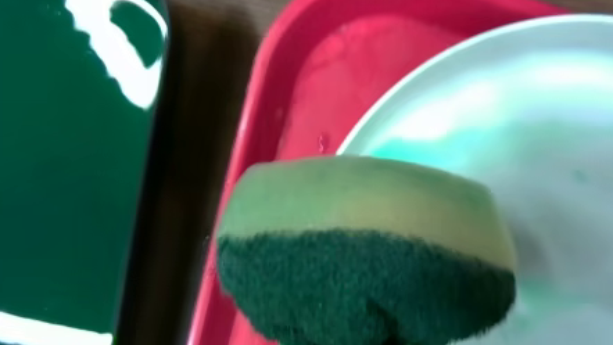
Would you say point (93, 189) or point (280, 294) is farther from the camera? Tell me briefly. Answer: Probably point (93, 189).
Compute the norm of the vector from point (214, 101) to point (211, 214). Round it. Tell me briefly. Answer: Best guess: 4cm.
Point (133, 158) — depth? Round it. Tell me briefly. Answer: Roughly 17cm.
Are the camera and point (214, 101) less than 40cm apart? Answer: Yes.
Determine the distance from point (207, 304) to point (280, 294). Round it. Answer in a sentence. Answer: It's about 10cm.
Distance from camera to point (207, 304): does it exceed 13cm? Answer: Yes.
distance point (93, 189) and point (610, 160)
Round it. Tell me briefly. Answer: approx 19cm
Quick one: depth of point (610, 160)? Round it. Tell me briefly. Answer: Somewhere near 16cm.
